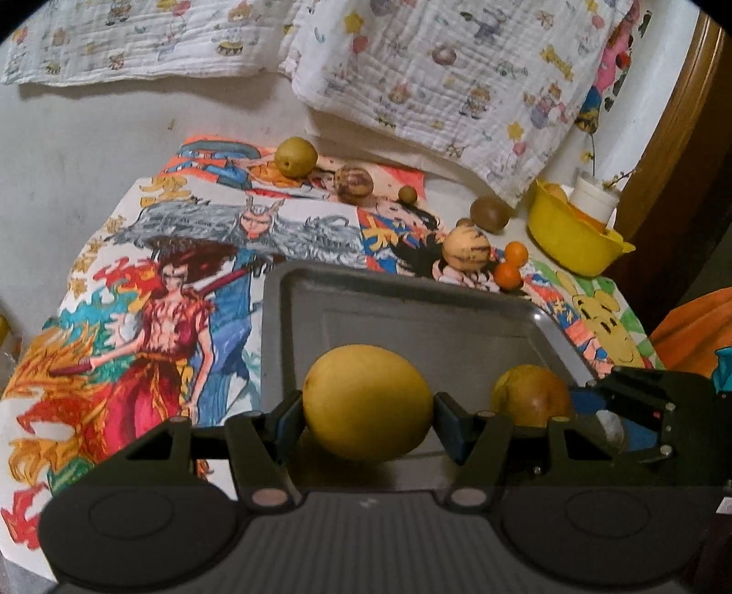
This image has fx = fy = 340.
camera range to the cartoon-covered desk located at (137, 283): 198 millimetres.
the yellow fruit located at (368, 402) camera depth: 129 millimetres.
